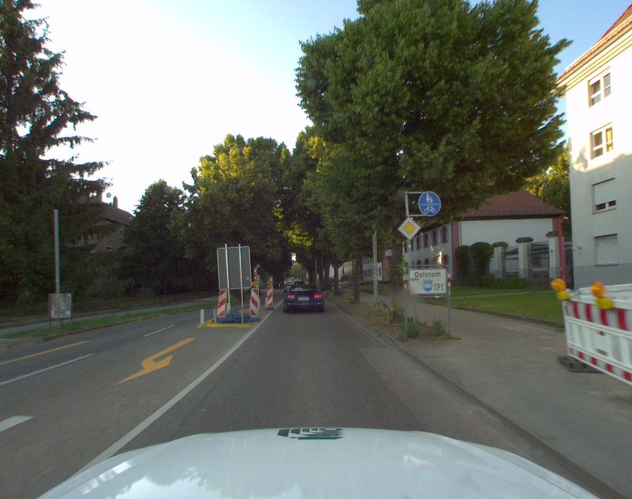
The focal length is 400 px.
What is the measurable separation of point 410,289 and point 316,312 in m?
9.32

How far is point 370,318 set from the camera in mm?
14235

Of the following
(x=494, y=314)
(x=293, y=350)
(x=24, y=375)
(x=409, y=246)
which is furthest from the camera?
(x=409, y=246)

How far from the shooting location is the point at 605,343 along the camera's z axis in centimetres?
512

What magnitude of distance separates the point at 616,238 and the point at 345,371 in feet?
64.6

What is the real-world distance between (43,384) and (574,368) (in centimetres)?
780

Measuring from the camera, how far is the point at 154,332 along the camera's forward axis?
39.3ft

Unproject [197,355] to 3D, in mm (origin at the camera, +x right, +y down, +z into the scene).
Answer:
(-2476, 2178, 8060)

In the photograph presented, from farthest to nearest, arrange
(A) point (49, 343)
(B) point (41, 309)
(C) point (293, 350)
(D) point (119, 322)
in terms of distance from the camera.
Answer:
(B) point (41, 309), (D) point (119, 322), (A) point (49, 343), (C) point (293, 350)

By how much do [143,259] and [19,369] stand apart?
116ft

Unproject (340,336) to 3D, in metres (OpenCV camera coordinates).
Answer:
(0.66, 2.33, 10.70)

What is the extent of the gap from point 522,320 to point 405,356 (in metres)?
5.35

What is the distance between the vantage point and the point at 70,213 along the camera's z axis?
22.8 m

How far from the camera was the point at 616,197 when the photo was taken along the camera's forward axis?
790 inches

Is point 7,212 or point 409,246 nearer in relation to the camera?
point 7,212

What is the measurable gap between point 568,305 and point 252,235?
88.5 feet

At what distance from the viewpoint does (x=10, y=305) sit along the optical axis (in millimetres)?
18046

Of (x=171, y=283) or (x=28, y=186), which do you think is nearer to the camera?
(x=28, y=186)

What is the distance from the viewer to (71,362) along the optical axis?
7.47 meters

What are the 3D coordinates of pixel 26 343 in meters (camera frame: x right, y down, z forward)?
(-7.86, 2.52, 10.44)

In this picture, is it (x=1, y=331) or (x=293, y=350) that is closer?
(x=293, y=350)

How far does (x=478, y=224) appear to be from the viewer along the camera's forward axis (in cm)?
4027

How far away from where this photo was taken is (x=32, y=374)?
6.49 meters
